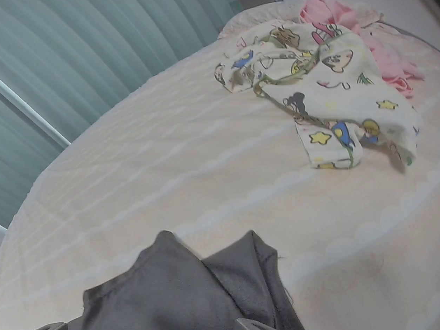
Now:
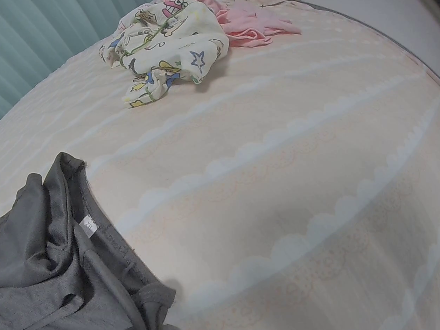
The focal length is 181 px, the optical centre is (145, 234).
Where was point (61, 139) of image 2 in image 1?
[205, 191]
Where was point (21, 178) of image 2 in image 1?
[138, 231]
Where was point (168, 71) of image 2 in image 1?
[367, 132]
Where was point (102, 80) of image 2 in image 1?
[230, 108]
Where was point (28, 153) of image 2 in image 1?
[139, 194]
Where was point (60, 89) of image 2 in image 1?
[158, 111]
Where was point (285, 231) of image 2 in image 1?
out of view
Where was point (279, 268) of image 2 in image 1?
out of view
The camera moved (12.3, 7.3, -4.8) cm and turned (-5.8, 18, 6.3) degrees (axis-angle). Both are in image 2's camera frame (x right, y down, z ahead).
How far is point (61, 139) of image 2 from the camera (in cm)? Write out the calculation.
Match in image 1: (205, 191)
Lens distortion: too large to triangulate
Depth by eye ≈ 24.5 cm
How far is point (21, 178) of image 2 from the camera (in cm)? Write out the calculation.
Match in image 1: (138, 231)
Lens distortion: too large to triangulate
Depth by eye ≈ 25.6 cm
